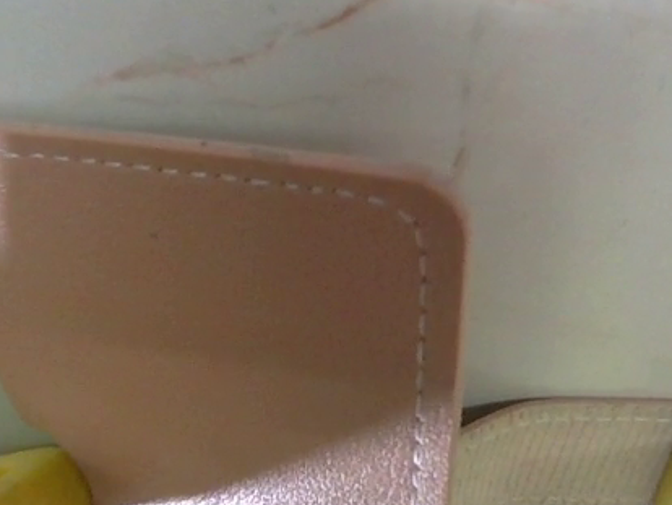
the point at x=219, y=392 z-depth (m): 0.080
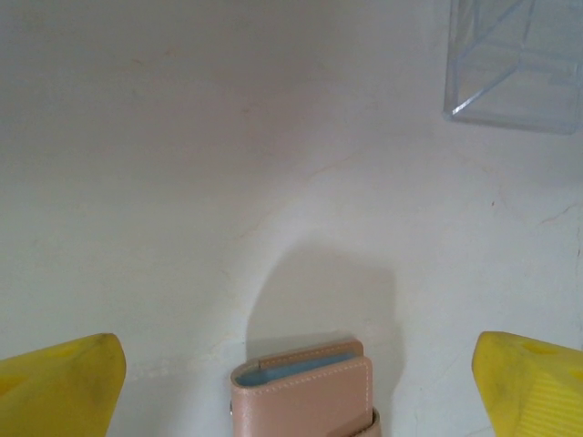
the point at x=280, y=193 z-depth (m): 0.182
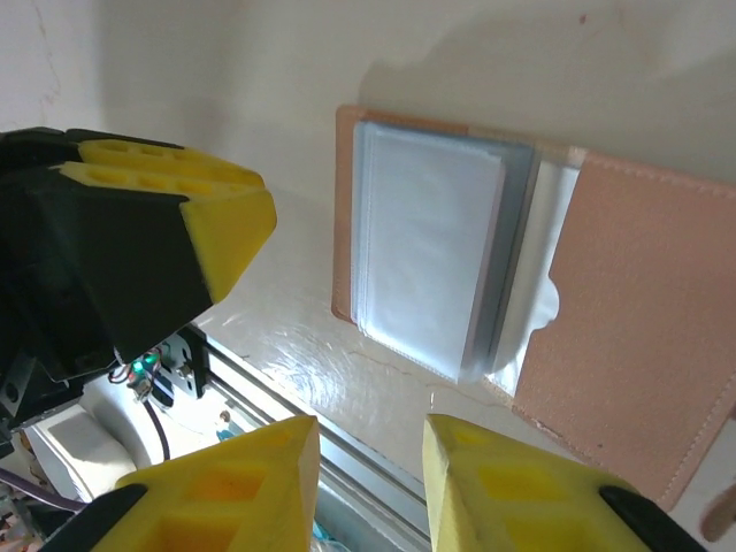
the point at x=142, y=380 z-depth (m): 0.427
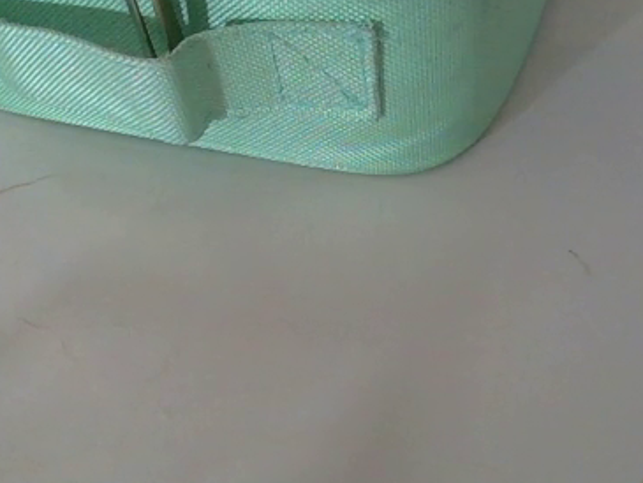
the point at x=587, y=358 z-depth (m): 0.185
